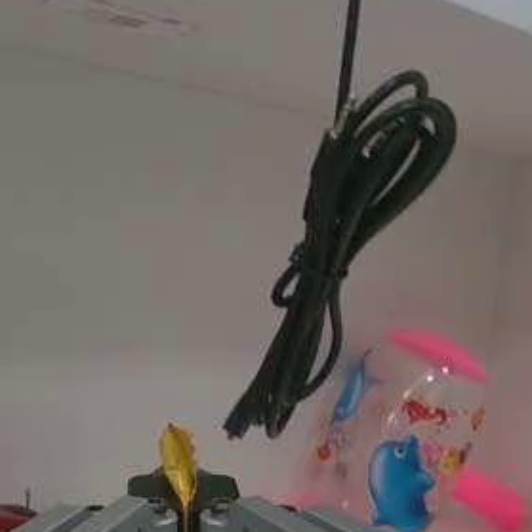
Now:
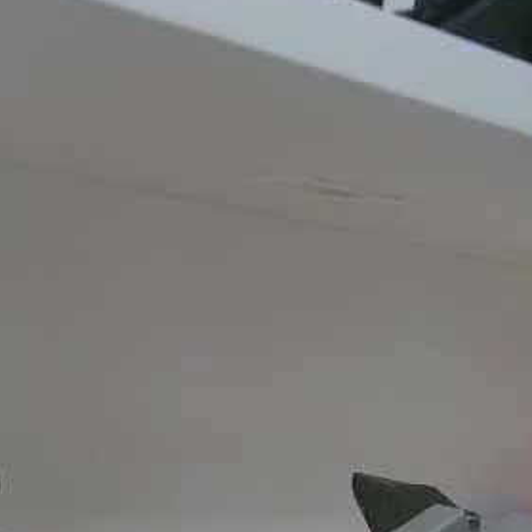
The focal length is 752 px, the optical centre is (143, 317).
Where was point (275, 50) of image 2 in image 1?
out of view
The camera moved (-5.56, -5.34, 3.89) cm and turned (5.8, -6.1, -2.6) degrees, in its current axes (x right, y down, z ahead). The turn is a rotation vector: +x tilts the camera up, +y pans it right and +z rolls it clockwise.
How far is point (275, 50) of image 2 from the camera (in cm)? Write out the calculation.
Same point in image 1: out of view, so can't triangulate
Estimated depth ≈ 17.8 cm
